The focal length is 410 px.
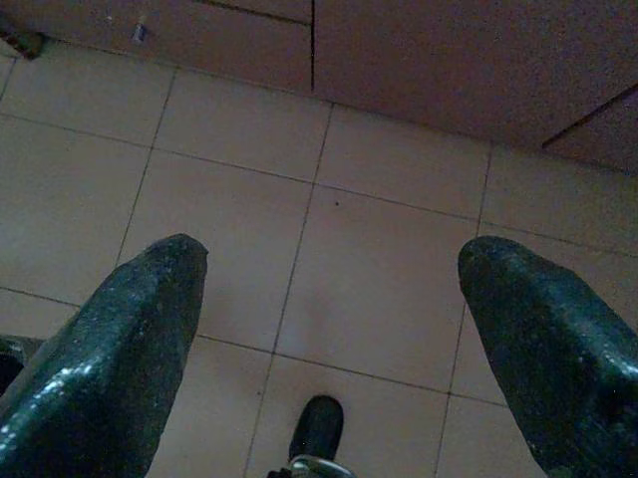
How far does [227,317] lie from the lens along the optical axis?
67.5 cm

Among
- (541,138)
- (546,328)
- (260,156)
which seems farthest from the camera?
(260,156)

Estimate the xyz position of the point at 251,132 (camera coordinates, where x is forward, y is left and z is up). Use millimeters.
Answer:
(722, 122, 177)

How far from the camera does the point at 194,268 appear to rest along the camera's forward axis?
3.56 inches

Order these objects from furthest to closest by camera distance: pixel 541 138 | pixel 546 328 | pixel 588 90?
pixel 541 138, pixel 588 90, pixel 546 328

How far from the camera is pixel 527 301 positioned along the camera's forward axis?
71 millimetres

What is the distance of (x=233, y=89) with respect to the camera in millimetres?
734

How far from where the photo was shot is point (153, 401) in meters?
0.07

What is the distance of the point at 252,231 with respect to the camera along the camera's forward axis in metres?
0.70

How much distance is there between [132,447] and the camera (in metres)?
0.06

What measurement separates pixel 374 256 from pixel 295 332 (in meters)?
0.19

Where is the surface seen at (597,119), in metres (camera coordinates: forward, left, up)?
(0.533, -0.376, 0.149)

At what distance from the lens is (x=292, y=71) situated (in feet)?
1.99

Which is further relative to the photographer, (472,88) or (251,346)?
(251,346)

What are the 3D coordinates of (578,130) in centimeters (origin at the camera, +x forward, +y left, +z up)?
(57.4, -37.7, 14.4)

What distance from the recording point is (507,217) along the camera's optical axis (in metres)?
0.71

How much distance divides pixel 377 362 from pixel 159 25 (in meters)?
0.62

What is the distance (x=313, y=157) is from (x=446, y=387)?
1.497ft

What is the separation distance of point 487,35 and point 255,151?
0.42 m

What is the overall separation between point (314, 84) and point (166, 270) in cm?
60.6

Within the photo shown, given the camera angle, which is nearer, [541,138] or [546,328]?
[546,328]

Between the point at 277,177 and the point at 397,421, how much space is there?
0.46 m

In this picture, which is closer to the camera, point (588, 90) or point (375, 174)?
point (588, 90)
